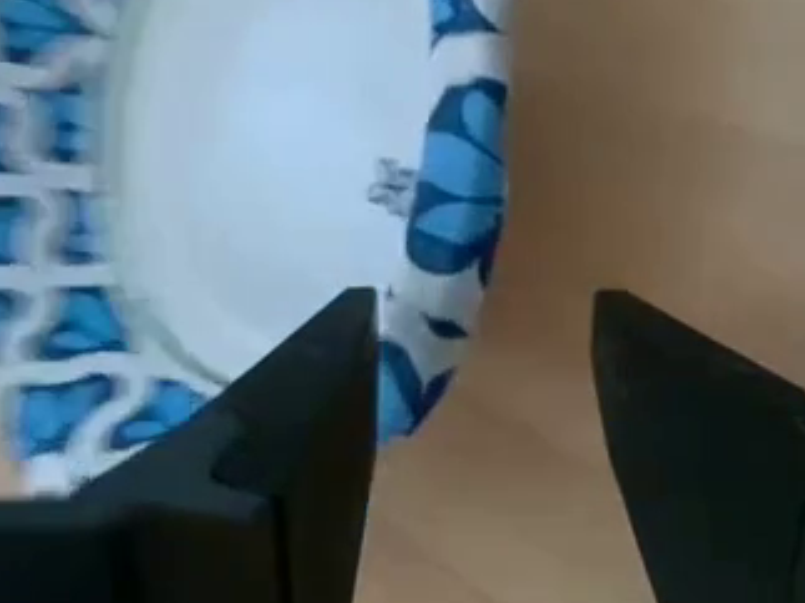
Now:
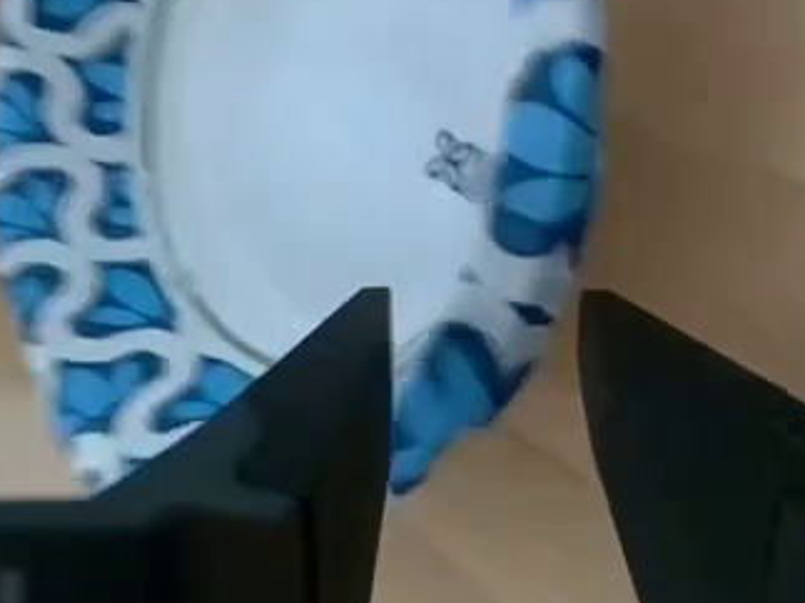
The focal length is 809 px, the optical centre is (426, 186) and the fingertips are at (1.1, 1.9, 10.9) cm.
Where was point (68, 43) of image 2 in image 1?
[28, 74]
